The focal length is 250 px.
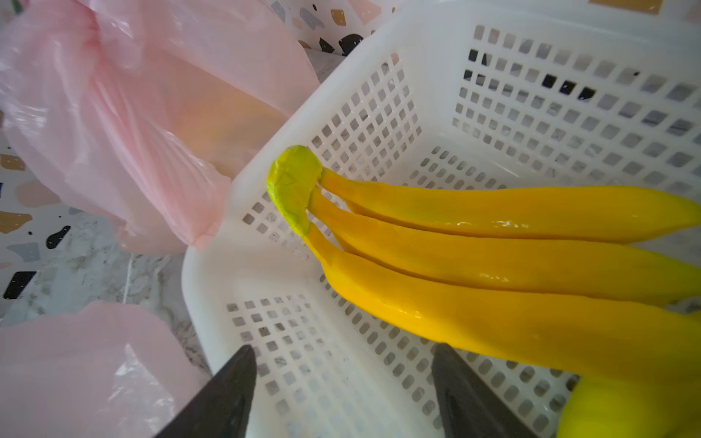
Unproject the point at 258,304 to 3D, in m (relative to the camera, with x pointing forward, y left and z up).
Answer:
(0.170, 0.060, -0.056)

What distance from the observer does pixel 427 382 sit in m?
0.181

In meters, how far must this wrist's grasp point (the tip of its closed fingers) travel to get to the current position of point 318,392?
0.077

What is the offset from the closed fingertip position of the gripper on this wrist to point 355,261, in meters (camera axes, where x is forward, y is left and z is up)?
(0.074, -0.007, 0.023)

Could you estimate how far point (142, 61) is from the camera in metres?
0.158

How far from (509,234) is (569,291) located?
0.133 ft

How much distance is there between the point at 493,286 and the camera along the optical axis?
0.149m

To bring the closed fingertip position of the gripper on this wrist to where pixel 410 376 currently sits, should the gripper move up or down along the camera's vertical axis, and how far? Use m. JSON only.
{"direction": "down", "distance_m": 0.062}

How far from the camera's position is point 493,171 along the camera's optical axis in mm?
211

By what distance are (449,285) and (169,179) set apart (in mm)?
180

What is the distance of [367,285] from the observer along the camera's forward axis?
165mm

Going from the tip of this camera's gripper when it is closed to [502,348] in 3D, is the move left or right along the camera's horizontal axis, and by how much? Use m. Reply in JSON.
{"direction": "right", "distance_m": 0.085}

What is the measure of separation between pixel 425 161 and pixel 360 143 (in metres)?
0.069

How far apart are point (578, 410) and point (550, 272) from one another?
0.249 ft

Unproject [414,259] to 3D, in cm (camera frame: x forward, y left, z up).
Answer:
(16.9, -4.8, -2.7)

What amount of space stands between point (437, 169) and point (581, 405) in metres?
0.173

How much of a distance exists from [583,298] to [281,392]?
0.539ft

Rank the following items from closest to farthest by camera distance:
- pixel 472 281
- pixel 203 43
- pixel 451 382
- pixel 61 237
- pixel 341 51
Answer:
pixel 451 382 → pixel 472 281 → pixel 203 43 → pixel 341 51 → pixel 61 237

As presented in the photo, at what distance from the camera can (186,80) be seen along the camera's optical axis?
182 mm

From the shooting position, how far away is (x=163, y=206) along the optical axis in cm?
14.0

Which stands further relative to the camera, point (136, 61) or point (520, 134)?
point (520, 134)

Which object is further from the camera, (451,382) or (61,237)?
(61,237)

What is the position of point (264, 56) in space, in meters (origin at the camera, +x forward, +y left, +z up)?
(0.210, 0.069, 0.128)

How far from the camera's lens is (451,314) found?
0.148m

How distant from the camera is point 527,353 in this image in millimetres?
128

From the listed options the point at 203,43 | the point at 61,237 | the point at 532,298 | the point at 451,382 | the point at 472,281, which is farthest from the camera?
the point at 61,237

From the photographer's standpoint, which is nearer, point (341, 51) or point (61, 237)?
point (341, 51)
